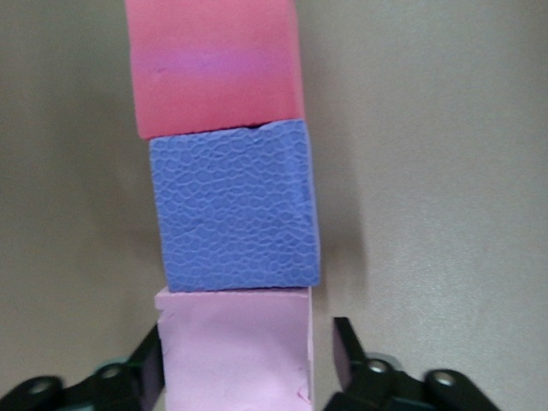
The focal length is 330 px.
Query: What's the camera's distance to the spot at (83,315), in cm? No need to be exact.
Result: Roughly 20 cm.
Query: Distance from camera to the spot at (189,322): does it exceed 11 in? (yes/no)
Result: No.
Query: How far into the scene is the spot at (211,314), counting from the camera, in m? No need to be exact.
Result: I'd say 0.12 m.
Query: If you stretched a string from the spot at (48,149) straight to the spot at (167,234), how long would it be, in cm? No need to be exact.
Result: I get 13 cm.
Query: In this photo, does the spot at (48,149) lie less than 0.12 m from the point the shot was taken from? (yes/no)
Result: No.
